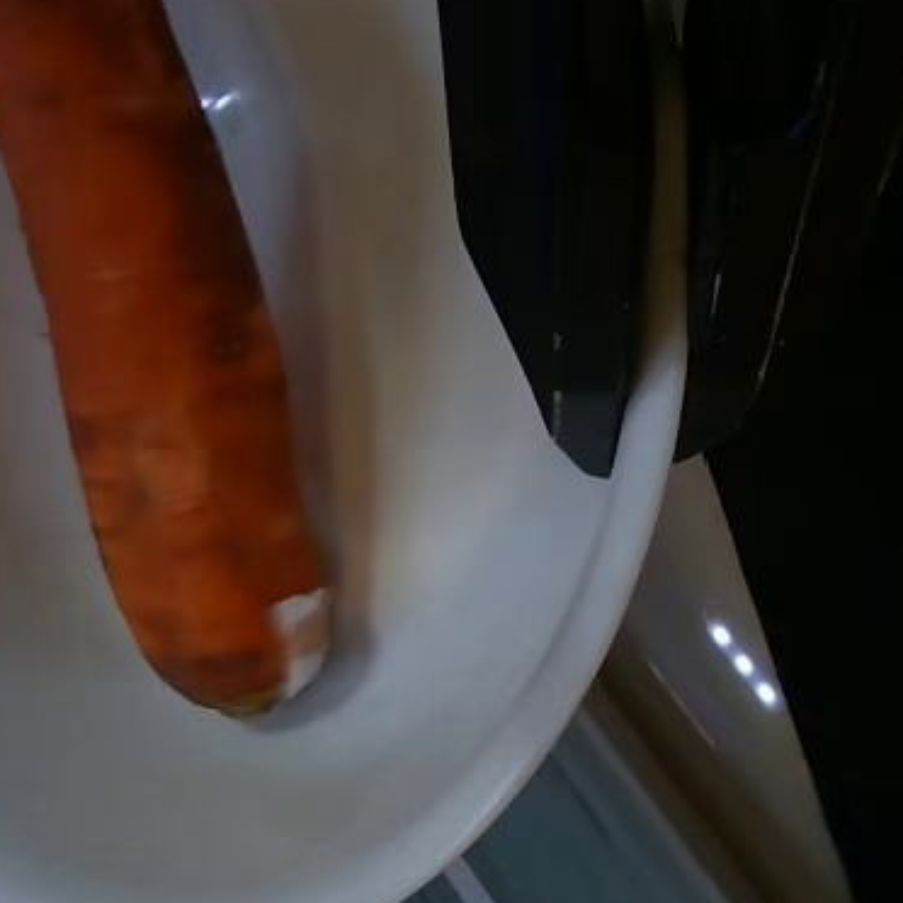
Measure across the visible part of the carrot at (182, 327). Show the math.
True size ≈ 2.8 cm
Endpoints: (57, 360), (266, 306)
Size in the image = √((266 - 57)² + (360 - 306)²) = 216 px
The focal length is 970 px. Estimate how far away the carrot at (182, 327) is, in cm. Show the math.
Depth = focal length · true size / size in the image = 970 · 2.8 / 216 = 12.6 cm
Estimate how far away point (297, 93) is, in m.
0.14
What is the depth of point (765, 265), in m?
0.07
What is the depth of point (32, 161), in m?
0.12
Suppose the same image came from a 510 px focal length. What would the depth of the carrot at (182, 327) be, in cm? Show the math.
Depth = focal length · true size / size in the image = 510 · 2.8 / 216 = 6.6 cm
